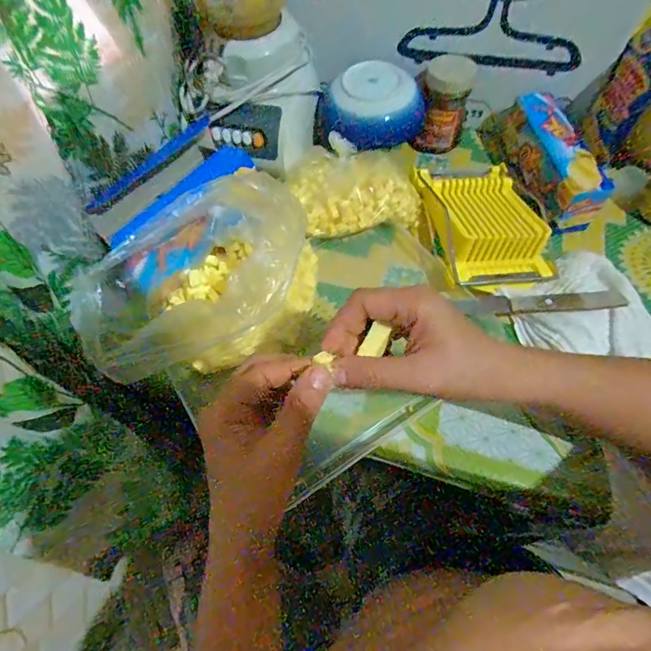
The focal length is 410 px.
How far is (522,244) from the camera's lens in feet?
1.435

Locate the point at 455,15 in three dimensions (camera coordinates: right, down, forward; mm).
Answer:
(151, -359, 476)

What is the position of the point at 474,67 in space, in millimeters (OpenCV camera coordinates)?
(184, -318, 506)

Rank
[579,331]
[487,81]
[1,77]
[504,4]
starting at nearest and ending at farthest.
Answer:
1. [1,77]
2. [579,331]
3. [504,4]
4. [487,81]

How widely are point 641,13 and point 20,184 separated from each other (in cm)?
62.6

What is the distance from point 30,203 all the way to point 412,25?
462mm

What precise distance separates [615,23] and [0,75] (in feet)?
1.949

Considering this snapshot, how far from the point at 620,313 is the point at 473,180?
21.9cm

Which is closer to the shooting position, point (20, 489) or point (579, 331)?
point (20, 489)

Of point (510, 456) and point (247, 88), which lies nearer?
point (510, 456)

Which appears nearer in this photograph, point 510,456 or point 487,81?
point 510,456

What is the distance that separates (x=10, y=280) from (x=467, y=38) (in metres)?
0.541

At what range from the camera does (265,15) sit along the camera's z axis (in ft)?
1.516

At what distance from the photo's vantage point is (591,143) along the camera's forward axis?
51.3 centimetres

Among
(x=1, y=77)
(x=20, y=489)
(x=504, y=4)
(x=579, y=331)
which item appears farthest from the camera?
(x=504, y=4)

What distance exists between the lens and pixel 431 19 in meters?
0.484

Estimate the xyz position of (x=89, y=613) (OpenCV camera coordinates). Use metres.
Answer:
(-0.317, 0.388, 0.551)

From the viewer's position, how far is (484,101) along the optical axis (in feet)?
1.844

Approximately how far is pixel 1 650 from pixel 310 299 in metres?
0.479

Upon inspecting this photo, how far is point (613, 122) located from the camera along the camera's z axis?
1.591 feet

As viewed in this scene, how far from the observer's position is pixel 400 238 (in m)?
0.492

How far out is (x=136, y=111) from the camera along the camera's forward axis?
1.348 ft

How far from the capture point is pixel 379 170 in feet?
1.586
